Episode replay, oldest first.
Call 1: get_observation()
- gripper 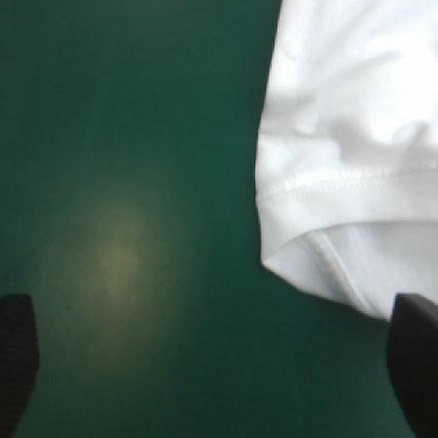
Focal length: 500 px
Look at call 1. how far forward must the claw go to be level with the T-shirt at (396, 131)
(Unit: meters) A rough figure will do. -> 0.11
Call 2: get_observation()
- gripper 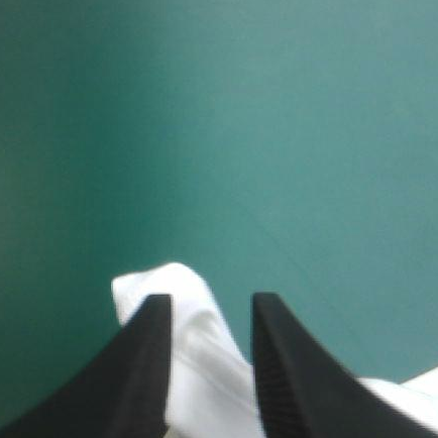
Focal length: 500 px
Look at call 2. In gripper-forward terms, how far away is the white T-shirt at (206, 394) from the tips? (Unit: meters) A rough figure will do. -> 0.09
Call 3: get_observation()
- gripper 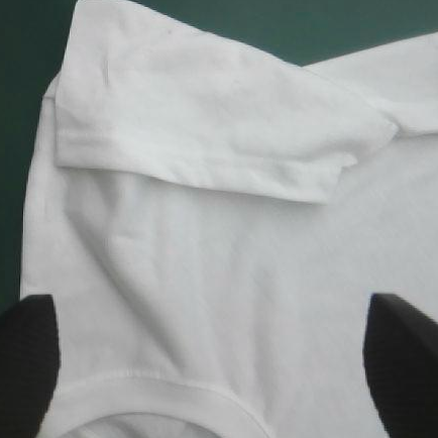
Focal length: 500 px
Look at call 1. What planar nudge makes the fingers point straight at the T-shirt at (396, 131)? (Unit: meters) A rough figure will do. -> right 0.08, up 0.02
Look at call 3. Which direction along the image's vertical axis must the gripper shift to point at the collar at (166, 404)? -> down
